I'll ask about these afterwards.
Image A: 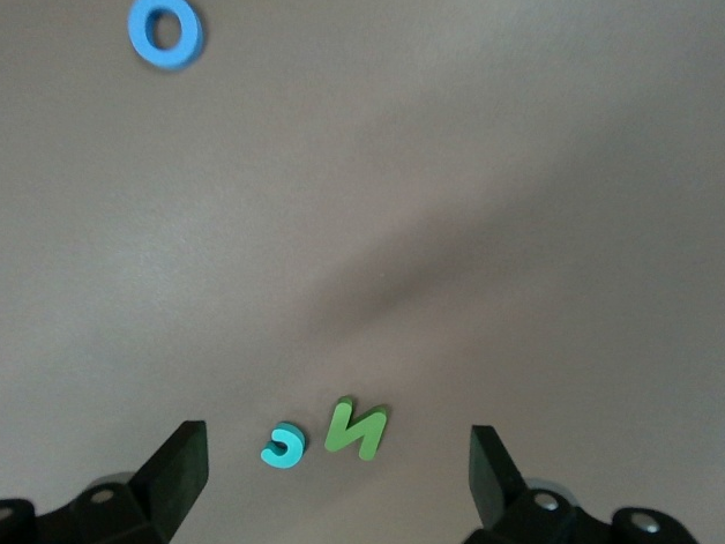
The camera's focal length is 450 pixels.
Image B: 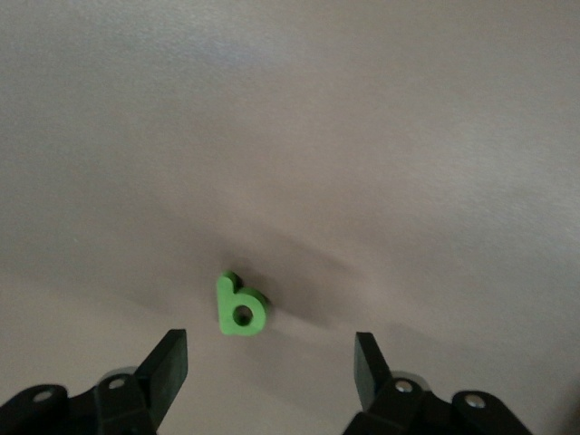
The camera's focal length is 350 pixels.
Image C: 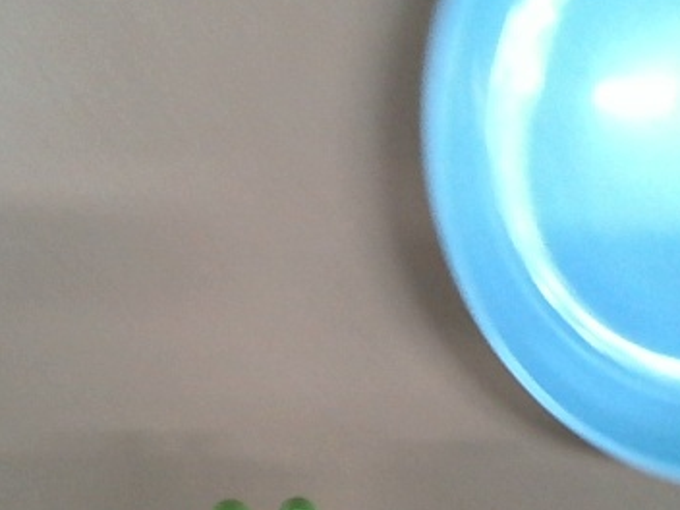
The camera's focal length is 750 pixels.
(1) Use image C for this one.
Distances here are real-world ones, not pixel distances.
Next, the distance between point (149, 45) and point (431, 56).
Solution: ~0.075 meters
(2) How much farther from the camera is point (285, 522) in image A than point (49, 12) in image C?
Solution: 0.076 meters
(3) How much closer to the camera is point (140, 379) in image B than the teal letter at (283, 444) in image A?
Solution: 0.148 meters
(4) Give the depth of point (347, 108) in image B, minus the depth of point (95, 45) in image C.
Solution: -0.047 meters
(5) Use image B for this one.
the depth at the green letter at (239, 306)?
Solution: ~0.180 meters
